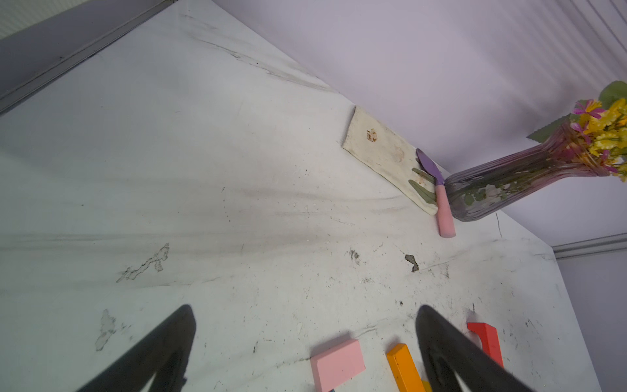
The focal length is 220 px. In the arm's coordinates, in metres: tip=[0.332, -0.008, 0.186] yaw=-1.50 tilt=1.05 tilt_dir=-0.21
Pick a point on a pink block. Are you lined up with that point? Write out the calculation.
Pink block: pixel (337, 364)
Going straight down, the gripper lands at: (232, 327)
Offset right in the image ≈ 0.116 m
Offset up in the image ≈ -0.034 m
Image right, in the arm's axes = (cos(yaw), sin(yaw)) = (cos(-1.50), sin(-1.50)) = (0.071, -0.997)
Image up, in the arm's axes = (-sin(yaw), cos(yaw)) = (0.997, 0.071)
Move = offset right × image right + offset up × image up = 0.116 × (0.071, -0.997) + (-0.034) × (0.997, 0.071) = (-0.026, -0.118) m
Goal = tip + move = (0.332, -0.008) + (-0.026, -0.118) = (0.306, -0.126) m
Length of the move = √((-0.026)² + (-0.118)²) = 0.121 m
Lined up (within 0.02 m)? 0.121 ≥ 0.02, so no
